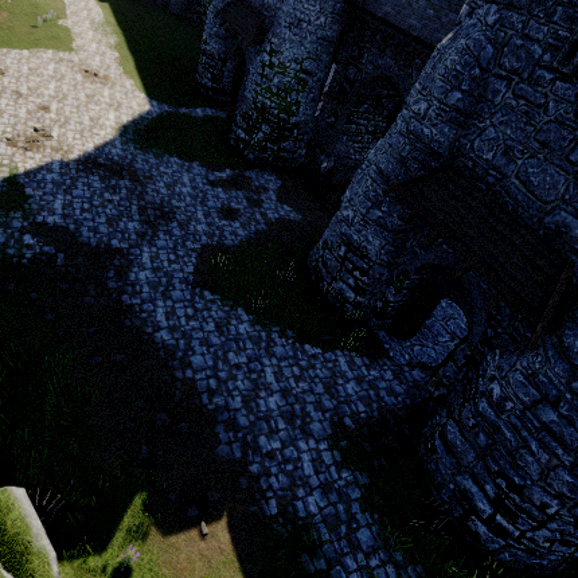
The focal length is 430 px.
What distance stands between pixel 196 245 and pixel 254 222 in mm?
3411

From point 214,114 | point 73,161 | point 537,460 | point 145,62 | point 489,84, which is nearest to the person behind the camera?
point 537,460

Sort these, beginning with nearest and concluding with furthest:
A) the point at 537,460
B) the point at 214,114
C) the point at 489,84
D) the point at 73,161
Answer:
the point at 537,460, the point at 489,84, the point at 73,161, the point at 214,114

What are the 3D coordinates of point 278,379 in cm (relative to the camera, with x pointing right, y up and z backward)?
(-36, -271, -1323)

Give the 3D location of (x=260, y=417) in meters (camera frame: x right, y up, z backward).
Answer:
(-0.84, -3.50, -12.06)

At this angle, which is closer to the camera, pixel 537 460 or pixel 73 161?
pixel 537 460

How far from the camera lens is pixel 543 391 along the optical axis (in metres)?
10.1

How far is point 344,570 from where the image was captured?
10166mm

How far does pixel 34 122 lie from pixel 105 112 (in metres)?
4.01

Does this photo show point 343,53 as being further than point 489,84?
Yes

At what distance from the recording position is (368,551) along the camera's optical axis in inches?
419

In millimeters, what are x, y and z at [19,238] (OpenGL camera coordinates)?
(-8878, 1673, -13492)

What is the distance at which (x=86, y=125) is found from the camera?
65.7 feet

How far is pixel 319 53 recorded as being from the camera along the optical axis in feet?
68.0

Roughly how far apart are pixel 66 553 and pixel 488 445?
9862 millimetres

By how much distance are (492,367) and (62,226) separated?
1424 cm

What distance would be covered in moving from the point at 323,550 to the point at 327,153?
741 inches

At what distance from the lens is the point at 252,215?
63.7 feet

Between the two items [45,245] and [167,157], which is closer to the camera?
[45,245]

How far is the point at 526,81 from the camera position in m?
10.7

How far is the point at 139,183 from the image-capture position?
18044 mm

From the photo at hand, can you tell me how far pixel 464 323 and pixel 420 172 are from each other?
785 cm

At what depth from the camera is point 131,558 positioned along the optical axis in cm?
862
